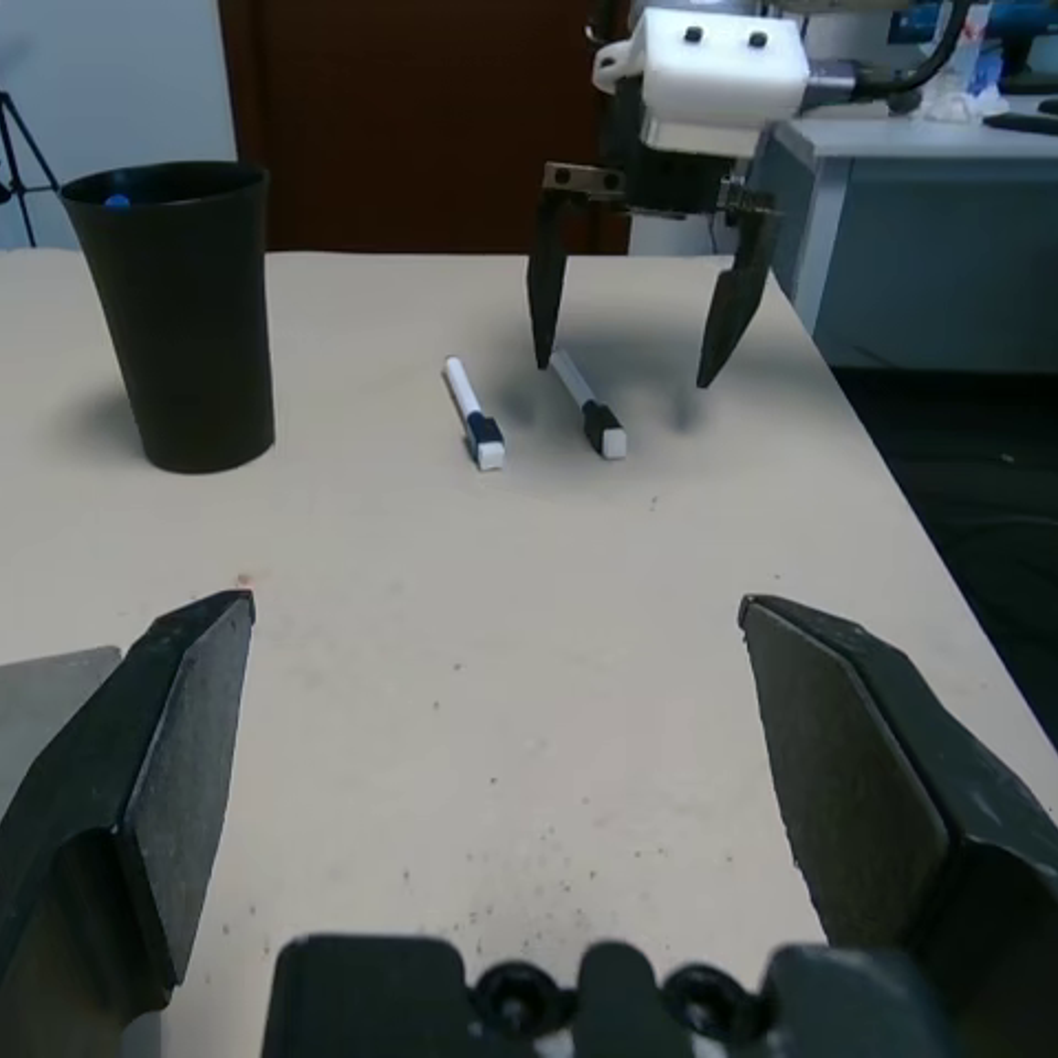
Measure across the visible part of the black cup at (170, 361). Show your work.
Real size ~ 13.4 cm
Endpoints: (163, 163), (174, 471)
Apparent size = sqrt((174 - 163)**2 + (471 - 163)**2) = 308 px
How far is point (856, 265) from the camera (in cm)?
165.0
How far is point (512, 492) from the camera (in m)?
0.356
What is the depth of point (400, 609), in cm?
29.3
